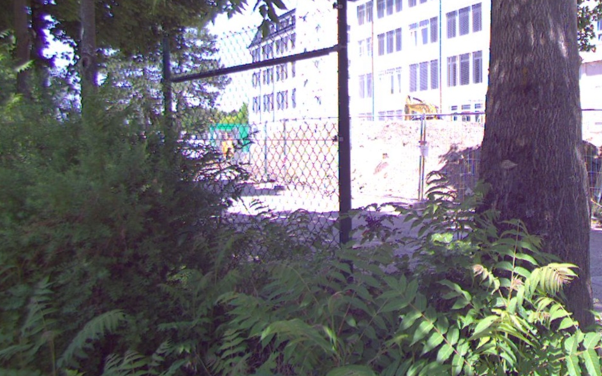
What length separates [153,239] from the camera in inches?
174

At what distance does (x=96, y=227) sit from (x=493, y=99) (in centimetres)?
232

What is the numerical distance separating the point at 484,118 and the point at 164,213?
2.25 metres

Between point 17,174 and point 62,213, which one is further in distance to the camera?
point 17,174

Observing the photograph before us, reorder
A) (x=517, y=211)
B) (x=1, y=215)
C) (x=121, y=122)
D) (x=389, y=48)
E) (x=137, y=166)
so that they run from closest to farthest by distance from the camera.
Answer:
1. (x=517, y=211)
2. (x=1, y=215)
3. (x=137, y=166)
4. (x=121, y=122)
5. (x=389, y=48)

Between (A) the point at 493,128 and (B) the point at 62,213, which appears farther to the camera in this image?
(B) the point at 62,213

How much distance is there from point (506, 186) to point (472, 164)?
0.23 meters

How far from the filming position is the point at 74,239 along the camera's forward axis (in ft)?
12.7

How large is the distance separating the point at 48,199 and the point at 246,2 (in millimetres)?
1632

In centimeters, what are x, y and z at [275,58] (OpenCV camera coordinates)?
(-14, -74, 376)

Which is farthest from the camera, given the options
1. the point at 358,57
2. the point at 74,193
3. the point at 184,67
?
the point at 358,57

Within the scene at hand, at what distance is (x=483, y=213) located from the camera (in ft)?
8.57

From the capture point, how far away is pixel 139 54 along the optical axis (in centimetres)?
1861

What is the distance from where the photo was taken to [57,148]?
4625mm

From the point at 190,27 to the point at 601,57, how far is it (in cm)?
3695

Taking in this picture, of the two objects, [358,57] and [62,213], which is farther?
[358,57]

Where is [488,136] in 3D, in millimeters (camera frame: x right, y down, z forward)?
(852, -224, 2753)

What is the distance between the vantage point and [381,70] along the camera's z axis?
66.1 m

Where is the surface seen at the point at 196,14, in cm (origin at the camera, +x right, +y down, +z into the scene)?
(-41, -67, 259)

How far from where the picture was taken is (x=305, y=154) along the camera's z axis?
2198 centimetres

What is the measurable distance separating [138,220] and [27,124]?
162cm

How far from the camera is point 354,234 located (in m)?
9.61

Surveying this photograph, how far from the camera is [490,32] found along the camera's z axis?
2771 mm
